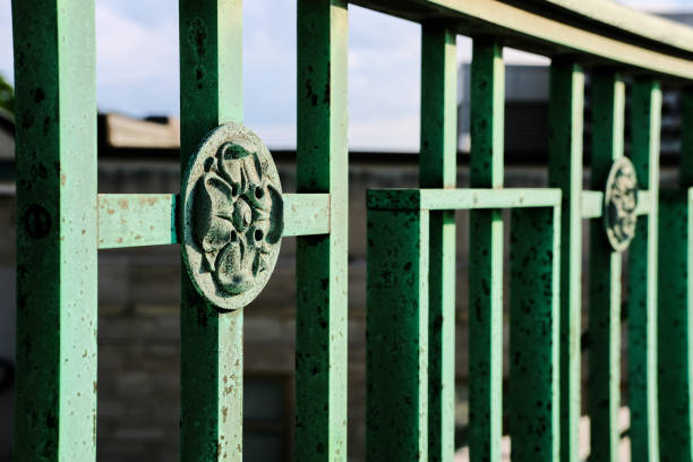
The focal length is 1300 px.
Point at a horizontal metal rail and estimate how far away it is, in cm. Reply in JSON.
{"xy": [162, 219], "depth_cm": 82.5}
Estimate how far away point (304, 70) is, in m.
0.989
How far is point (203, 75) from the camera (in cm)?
87.4
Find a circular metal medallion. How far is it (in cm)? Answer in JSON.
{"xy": [231, 217], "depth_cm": 87.3}
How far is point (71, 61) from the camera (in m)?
0.770
